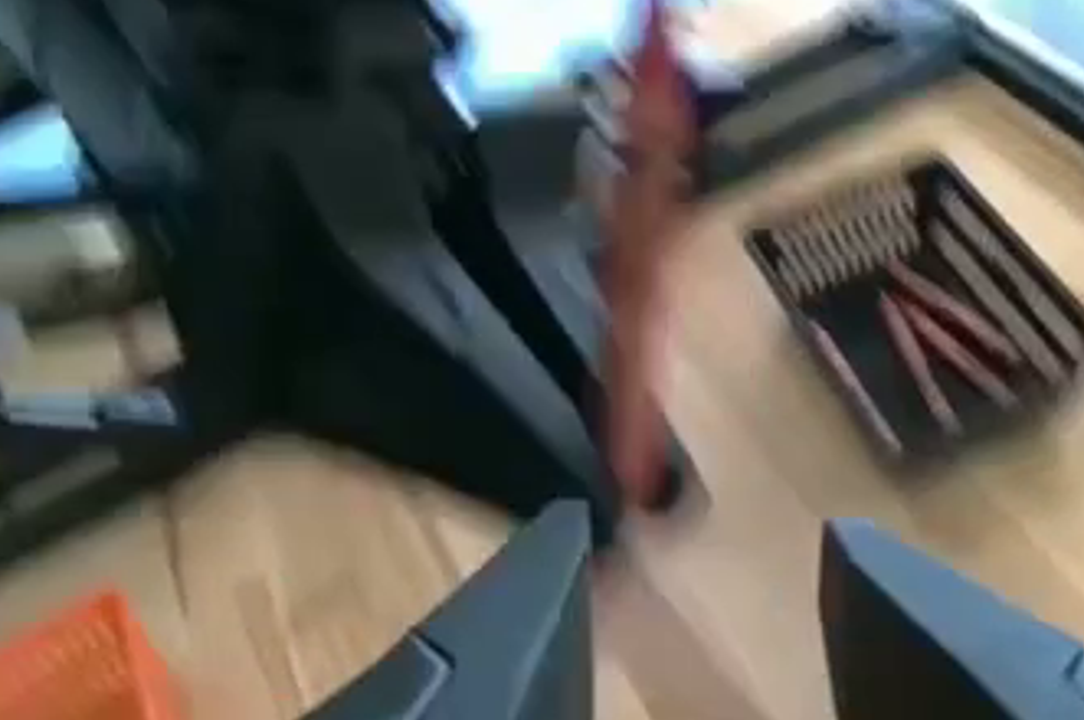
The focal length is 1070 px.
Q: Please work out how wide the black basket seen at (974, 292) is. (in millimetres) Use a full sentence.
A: Measured across, the black basket seen at (974, 292) comes to 109 millimetres.
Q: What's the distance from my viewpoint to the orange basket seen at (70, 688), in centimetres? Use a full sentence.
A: The orange basket seen at (70, 688) has a depth from the camera of 47.9 centimetres.
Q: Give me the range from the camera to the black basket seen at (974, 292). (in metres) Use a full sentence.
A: Relative to the camera, the black basket seen at (974, 292) sits at a depth of 0.528 metres.
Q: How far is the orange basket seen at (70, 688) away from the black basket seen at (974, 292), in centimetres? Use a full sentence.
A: A straight line from the orange basket seen at (70, 688) to the black basket seen at (974, 292) would be 46.5 centimetres long.
